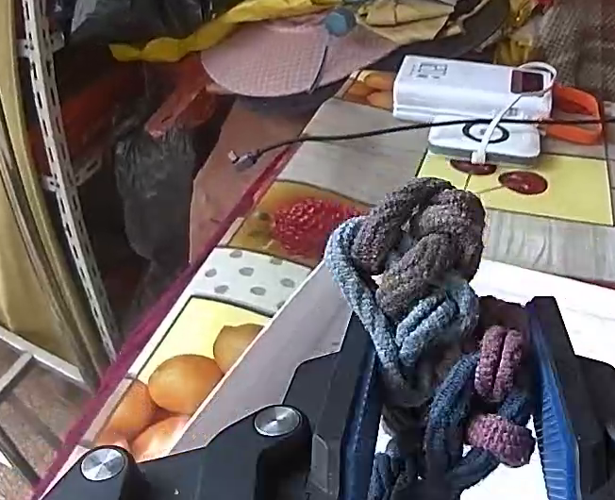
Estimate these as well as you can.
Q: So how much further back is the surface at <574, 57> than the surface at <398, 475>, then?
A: approx. 53.9 centimetres
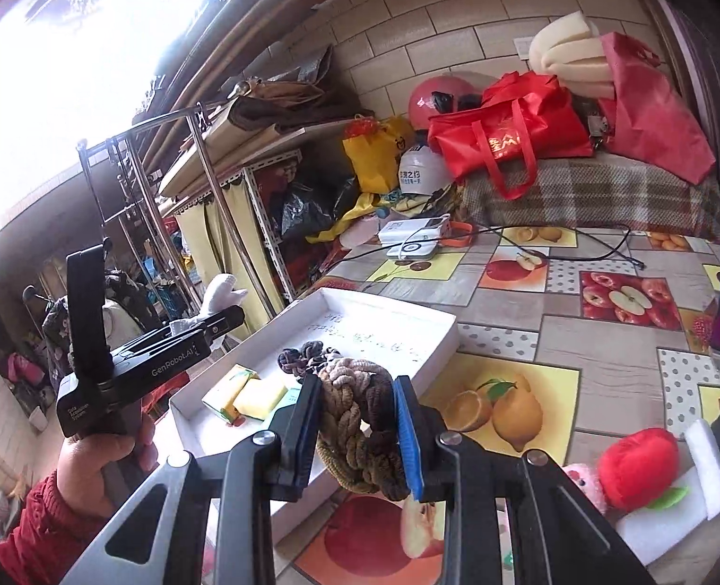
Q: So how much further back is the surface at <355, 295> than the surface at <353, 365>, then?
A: approx. 30.1 centimetres
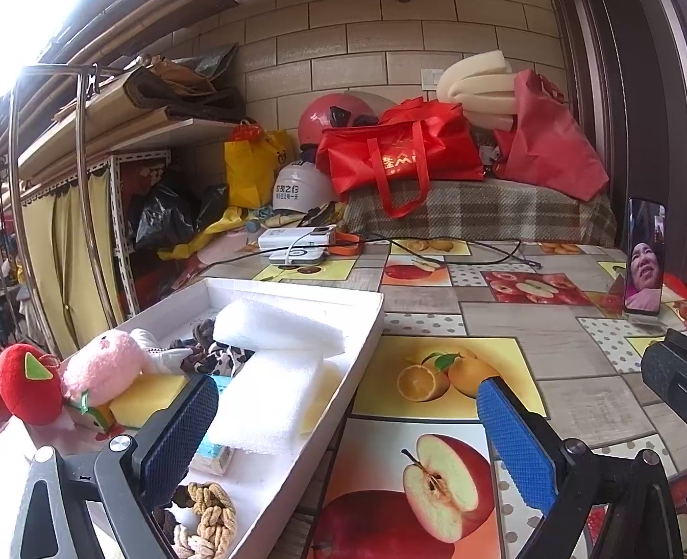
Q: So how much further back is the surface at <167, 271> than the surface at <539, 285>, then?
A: approx. 66.4 centimetres
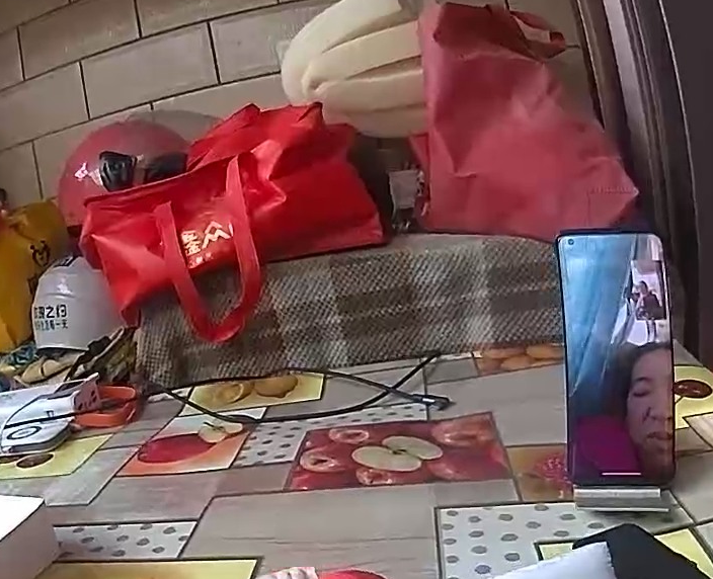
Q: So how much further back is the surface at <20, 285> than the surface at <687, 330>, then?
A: approx. 22.0 centimetres
